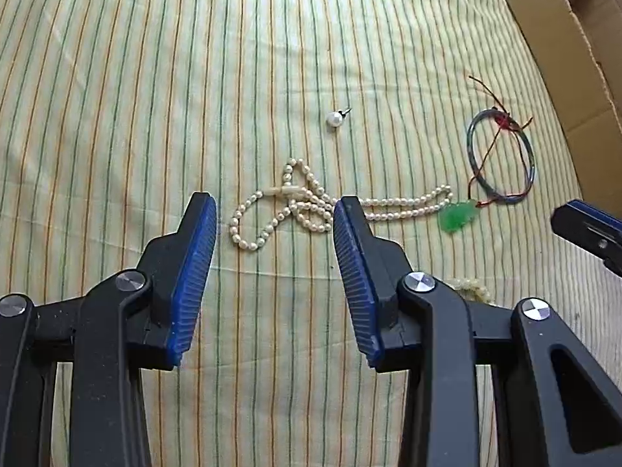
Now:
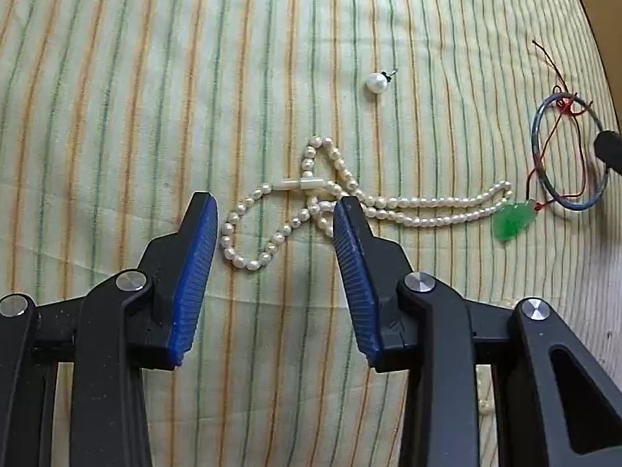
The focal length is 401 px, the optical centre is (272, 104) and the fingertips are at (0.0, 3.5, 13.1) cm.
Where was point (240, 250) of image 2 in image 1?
[243, 236]
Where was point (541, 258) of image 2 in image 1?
[489, 246]
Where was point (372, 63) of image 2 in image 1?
[332, 105]
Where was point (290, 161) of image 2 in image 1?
[275, 175]
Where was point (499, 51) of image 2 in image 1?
[438, 86]
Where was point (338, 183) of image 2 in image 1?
[309, 189]
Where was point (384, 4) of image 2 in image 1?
[339, 60]
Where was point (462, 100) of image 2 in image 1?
[405, 127]
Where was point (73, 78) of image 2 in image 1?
[123, 125]
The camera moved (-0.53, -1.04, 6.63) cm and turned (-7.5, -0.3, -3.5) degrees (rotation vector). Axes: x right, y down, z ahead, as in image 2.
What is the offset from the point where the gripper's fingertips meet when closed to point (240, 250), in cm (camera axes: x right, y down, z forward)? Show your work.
Same point in image 1: (243, 236)
Lens distortion: small
Corrected for the turn = (243, 236) rotated by (7.5, 0.3, 3.5) degrees = (240, 178)
Shift in y = 178 - 250 = -72 px
Pixels from centre = 178 - 104 = 74 px
Depth = (focal length * move down - pixels from centre * move ahead) / shift = (401 * (-1.04) - 74 * 6.63) / (-72) = (-417.04 - 490.62) / (-72) = -907.66 / (-72) = 12.6 cm
Right of the camera: about -1.1 cm
Down from the camera: about 4.8 cm
From the fingertips = (right, down, depth) - fingertips = (-1.1, 4.8, 12.6) - (0.0, 3.5, 13.1) = (-1.1, 1.3, -0.5) cm
Between the fingers? maybe
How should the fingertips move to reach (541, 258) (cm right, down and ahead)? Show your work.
Same point in image 1: (489, 246)
Lens distortion: too large to triangulate
Estimated depth: about 16.6 cm
Right of the camera: about 14.4 cm
Down from the camera: about 8.2 cm
From the fingertips = (right, down, depth) - fingertips = (14.4, 8.2, 16.6) - (0.0, 3.5, 13.1) = (14.4, 4.7, 3.5) cm
Between the fingers? no
